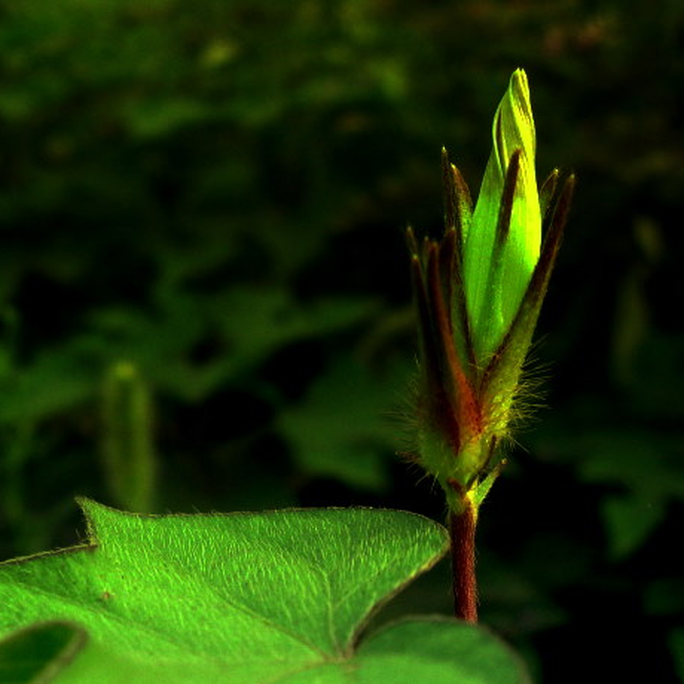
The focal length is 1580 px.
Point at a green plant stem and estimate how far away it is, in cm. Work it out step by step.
Location: (464, 559)
Endpoints: (460, 500), (467, 622)
Size in the image = √((467 - 460)² + (622 - 500)²) = 122 px
True size ≈ 1.1 cm
Distance from the camera = focal length × true size / size in the image = 1580 × 1.1 / 122 = 14.2 cm
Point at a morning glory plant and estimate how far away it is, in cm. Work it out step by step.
Location: (482, 304)
Endpoints: (452, 512), (524, 72)
Size in the image = √((524 - 452)² + (512 - 72)²) = 446 px
True size ≈ 4.0 cm
Distance from the camera = focal length × true size / size in the image = 1580 × 4.0 / 446 = 14.2 cm
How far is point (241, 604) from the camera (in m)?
0.137
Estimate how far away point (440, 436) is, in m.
0.143
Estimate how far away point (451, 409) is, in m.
0.141
